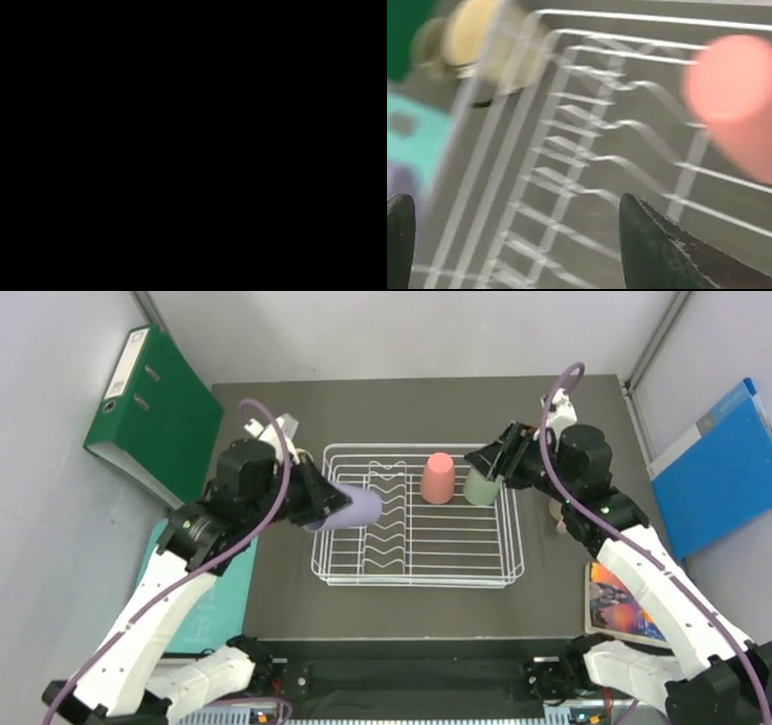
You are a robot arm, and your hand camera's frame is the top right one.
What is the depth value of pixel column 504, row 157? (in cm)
The depth is 57.7 cm.
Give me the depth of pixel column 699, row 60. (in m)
It's about 0.313 m away.
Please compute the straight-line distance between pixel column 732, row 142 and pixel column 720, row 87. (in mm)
36 mm
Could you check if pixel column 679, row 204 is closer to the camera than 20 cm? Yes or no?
no
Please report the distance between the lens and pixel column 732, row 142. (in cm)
Depth: 31.5 cm.
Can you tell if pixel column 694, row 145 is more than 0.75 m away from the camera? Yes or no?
no
